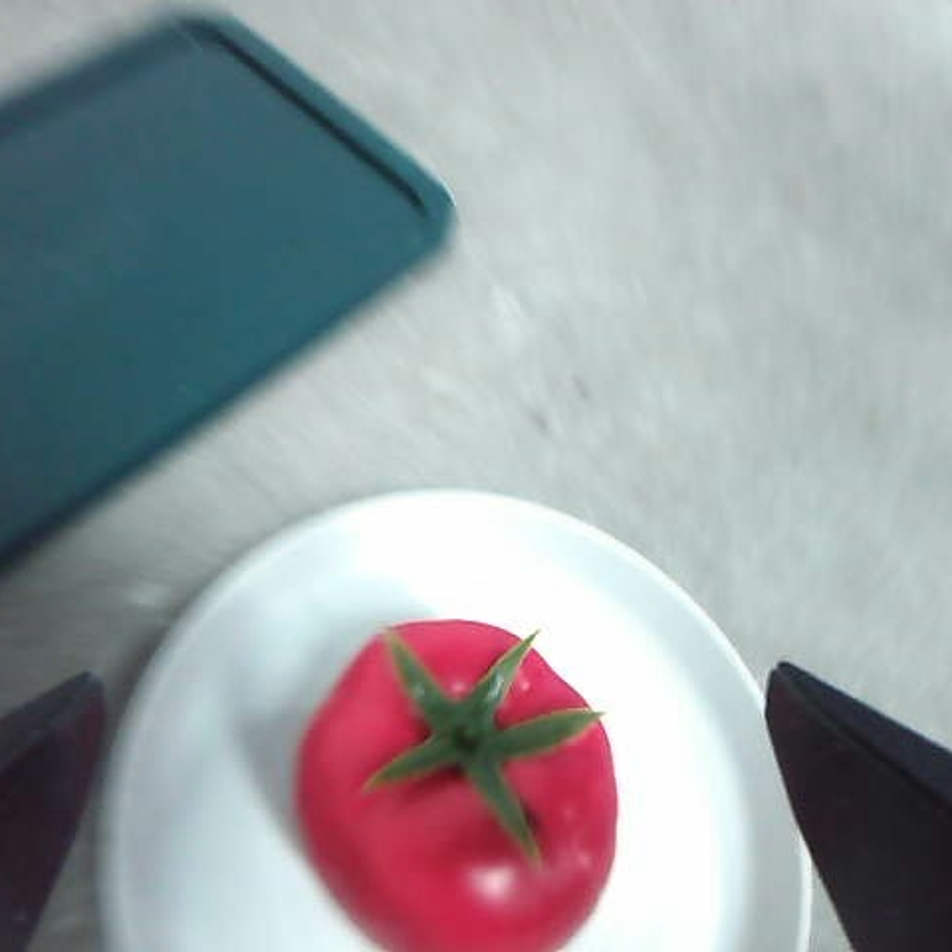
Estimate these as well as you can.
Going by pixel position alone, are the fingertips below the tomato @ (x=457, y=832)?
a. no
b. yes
a.
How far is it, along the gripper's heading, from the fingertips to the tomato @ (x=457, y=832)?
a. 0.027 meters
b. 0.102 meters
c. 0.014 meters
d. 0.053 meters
d.
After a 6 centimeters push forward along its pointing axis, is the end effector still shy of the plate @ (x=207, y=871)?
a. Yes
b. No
a.
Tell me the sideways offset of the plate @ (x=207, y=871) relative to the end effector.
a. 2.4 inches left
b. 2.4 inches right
a.
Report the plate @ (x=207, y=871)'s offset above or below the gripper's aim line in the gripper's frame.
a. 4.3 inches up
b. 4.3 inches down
b.
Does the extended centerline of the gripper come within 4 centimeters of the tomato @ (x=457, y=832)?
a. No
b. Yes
a.
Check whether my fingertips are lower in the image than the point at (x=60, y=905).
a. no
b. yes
a.
